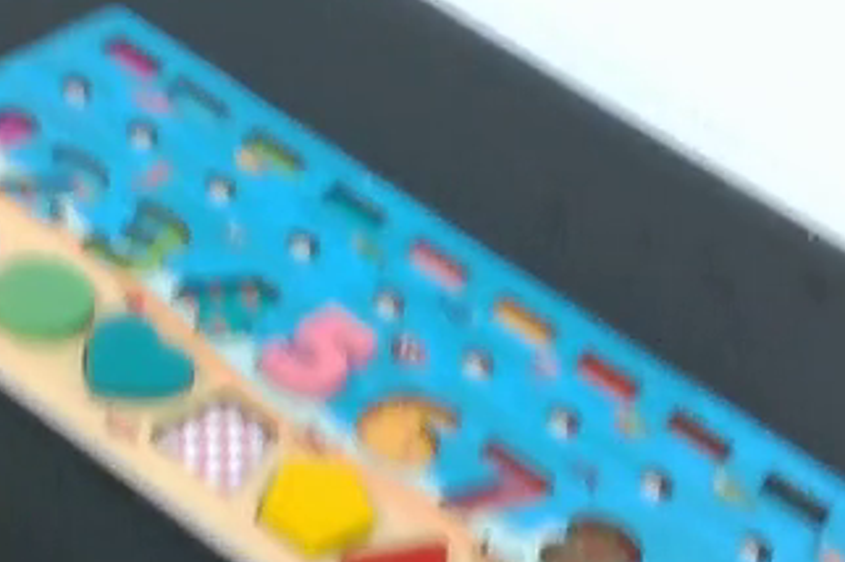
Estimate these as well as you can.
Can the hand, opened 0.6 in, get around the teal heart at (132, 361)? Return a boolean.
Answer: false
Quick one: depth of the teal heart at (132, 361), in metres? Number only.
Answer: 0.485
